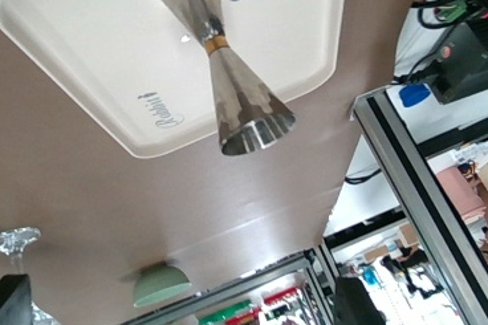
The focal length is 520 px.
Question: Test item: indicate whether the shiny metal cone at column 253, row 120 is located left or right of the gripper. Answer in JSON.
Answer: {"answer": "right"}

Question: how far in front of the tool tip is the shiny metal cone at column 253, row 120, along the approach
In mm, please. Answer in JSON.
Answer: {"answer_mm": 115}

